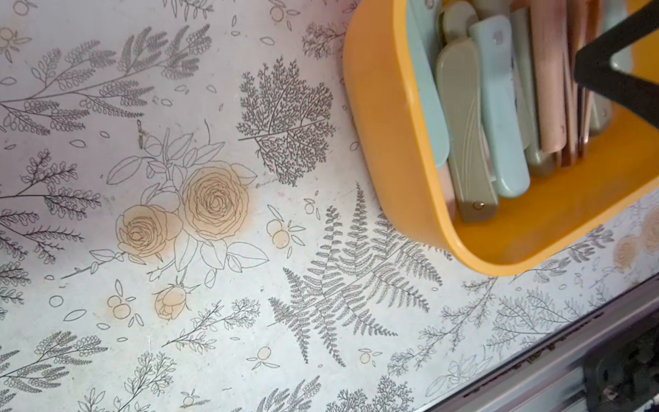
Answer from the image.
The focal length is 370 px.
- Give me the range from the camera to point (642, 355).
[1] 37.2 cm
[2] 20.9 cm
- 1
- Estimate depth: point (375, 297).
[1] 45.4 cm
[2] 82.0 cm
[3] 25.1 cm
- 3
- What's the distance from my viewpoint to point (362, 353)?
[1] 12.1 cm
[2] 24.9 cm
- 2
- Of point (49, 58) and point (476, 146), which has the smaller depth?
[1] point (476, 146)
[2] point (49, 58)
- 2
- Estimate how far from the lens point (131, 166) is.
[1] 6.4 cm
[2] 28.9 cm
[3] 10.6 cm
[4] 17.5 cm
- 4
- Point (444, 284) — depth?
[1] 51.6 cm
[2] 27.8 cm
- 2
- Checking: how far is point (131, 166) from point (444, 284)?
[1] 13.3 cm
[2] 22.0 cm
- 2
